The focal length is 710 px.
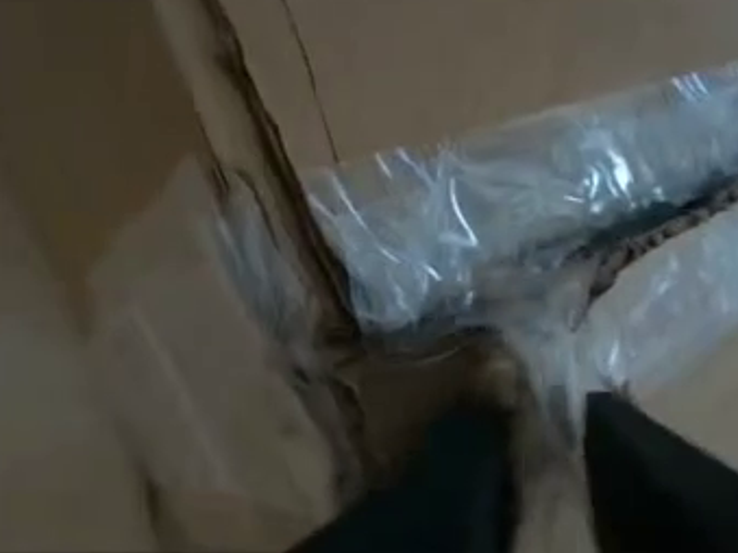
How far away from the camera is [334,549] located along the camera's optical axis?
6.0cm

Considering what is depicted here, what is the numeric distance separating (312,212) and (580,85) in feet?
0.201

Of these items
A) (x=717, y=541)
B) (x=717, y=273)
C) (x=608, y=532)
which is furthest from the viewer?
(x=717, y=273)

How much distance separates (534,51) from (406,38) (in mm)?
27

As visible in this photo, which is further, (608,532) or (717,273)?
(717,273)

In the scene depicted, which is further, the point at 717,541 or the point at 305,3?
the point at 305,3

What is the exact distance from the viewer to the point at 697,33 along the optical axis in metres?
0.150

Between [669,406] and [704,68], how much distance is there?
0.079 metres

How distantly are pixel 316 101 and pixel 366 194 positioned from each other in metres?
0.015

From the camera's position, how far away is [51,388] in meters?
0.246

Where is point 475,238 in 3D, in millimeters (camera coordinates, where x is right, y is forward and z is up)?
(17, 110, 6)

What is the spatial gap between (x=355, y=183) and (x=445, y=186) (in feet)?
0.050

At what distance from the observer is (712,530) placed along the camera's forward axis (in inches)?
2.32

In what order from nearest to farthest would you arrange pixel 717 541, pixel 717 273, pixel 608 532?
pixel 717 541 < pixel 608 532 < pixel 717 273

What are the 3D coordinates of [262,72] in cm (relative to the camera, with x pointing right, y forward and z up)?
(-1.4, 10.0, 2.8)

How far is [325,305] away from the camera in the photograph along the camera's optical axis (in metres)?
0.101

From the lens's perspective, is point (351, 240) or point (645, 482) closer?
point (645, 482)

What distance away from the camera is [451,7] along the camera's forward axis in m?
0.116

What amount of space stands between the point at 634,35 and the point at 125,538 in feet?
0.722

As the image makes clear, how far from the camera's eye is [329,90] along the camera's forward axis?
10.4 cm

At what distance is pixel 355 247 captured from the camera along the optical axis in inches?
3.96

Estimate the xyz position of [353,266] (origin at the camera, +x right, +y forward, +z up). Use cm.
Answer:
(-0.2, 10.0, 0.1)

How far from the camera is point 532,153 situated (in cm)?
11.9
